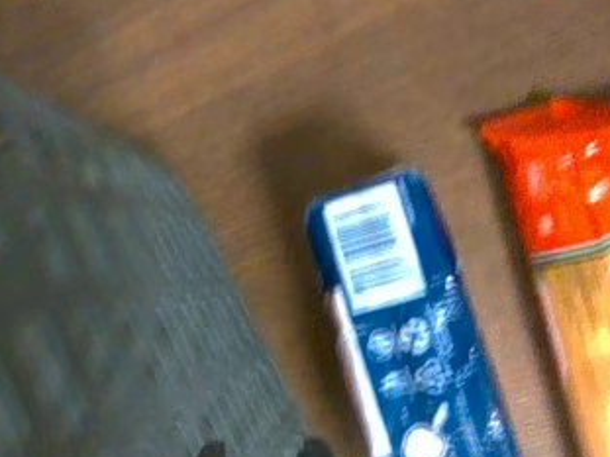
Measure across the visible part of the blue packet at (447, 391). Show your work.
Real size ≈ 5.5 cm
Endpoints: (362, 419), (493, 377)
Size in the image = √((493 - 362)² + (419 - 377)²) = 138 px
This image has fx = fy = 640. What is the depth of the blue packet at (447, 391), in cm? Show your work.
Distance from the camera = focal length · real size / size in the image = 640 · 5.5 / 138 = 25.5 cm
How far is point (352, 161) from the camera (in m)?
0.337
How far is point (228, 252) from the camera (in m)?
0.357
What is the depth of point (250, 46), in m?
0.353
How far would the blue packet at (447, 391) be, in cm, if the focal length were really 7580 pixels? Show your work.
Distance from the camera = focal length · real size / size in the image = 7580 · 5.5 / 138 = 302.1 cm
